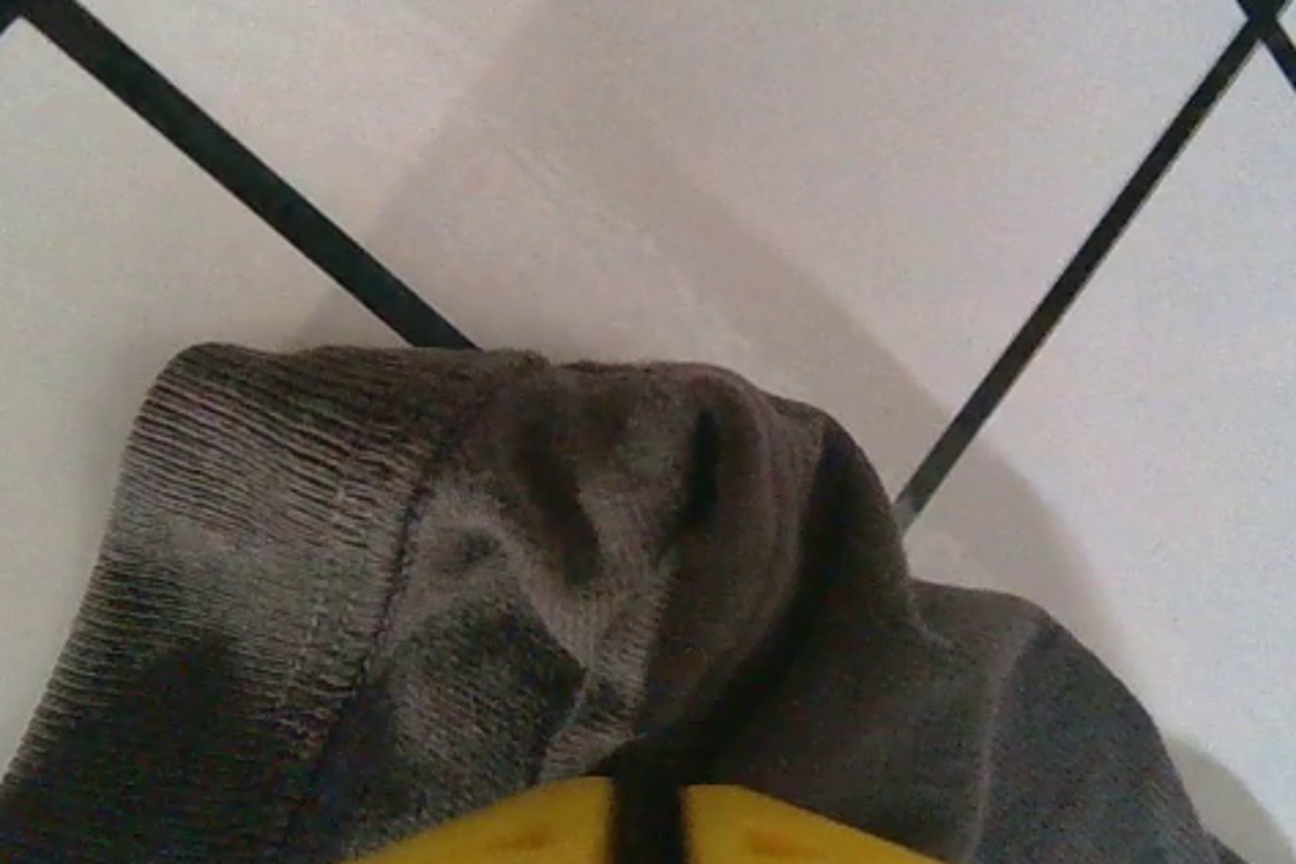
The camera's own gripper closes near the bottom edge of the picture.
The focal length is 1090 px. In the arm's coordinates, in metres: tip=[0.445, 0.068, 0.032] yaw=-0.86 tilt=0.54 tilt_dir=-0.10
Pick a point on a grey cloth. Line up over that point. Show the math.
Grey cloth: at (408, 586)
Going straight down, the gripper lands at: (564, 749)
Gap right in the picture ≈ -0.018 m
Gap up in the picture ≈ 0.022 m
Picture right, in the arm's axes = (cos(yaw), sin(yaw)) = (cos(-0.86), sin(-0.86)) = (0.652, -0.758)
Picture up, in the arm's axes = (-sin(yaw), cos(yaw)) = (0.758, 0.652)
Move = gap right × picture right + gap up × picture up = -0.018 × (0.652, -0.758) + 0.022 × (0.758, 0.652) = (0.005, 0.028) m
New position = tip + move = (0.445, 0.068) + (0.005, 0.028) = (0.450, 0.096) m
Length of the move = √(0.005² + 0.028²) = 0.028 m
Already lined up (within 0.02 m)? 0.028 ≥ 0.02, so no
